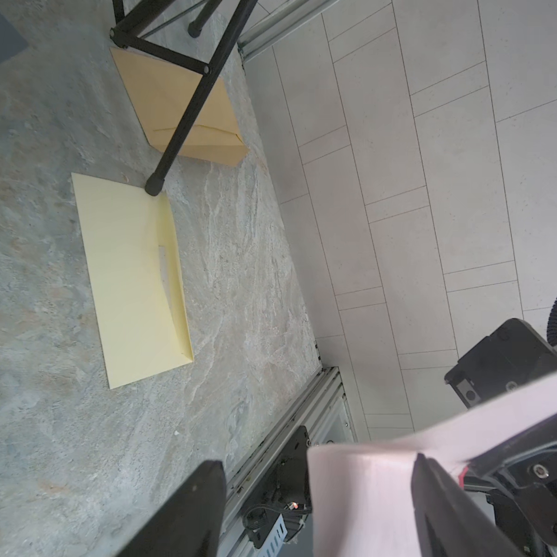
Tell me the distance from the viewpoint to the paper at pixel [127, 227]. Estimated at 37.1 cm.
will need to grip the paper at pixel [127, 227], how wide is it 10.6 cm wide.
